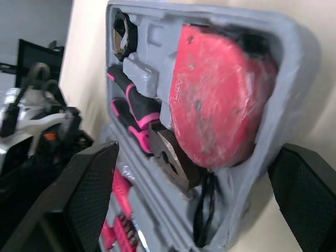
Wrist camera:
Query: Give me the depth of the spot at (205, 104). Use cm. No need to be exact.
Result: 9
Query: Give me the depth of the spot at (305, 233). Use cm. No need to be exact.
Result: 7
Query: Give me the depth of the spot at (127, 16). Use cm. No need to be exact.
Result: 16
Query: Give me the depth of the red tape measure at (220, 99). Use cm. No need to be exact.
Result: 8
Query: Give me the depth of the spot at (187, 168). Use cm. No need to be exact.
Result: 12
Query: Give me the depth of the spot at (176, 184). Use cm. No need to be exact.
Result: 13
